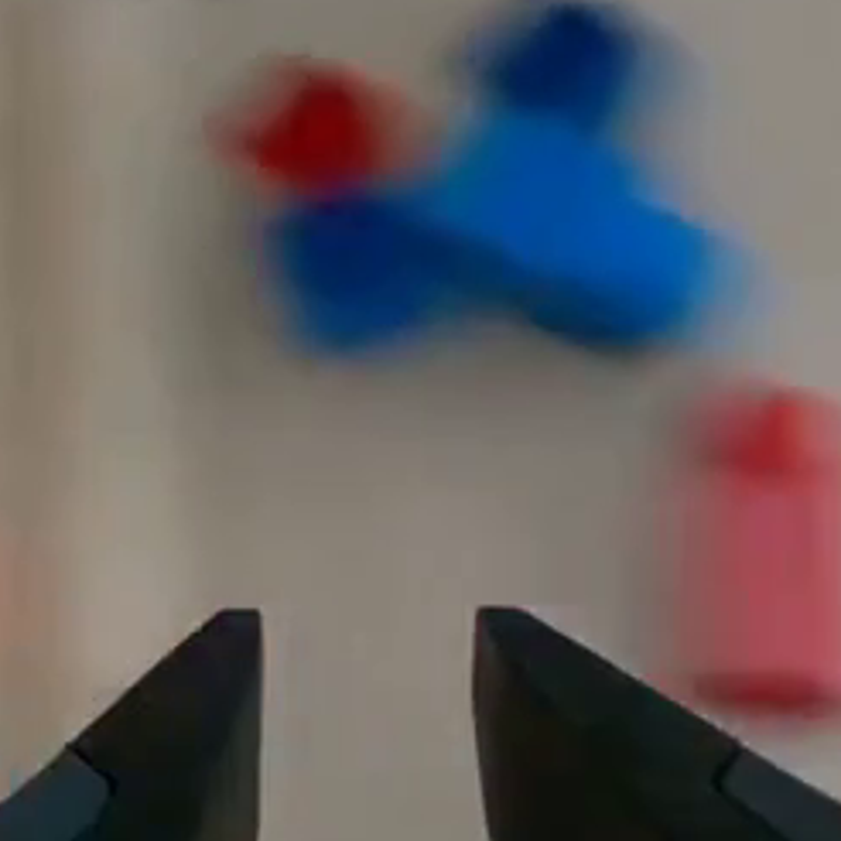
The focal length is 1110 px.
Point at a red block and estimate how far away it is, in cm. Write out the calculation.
Pixel: (774, 555)
Opposite edges: (786, 388), (786, 716)
Span in pixels = 716 - 388 = 328 px
Physical span ≈ 5.8 cm
Distance from the camera = focal length * physical span / span in pixels = 1110 * 5.8 / 328 = 19.6 cm
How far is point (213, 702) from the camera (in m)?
0.08
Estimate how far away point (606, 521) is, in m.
0.23
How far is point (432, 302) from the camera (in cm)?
25.8
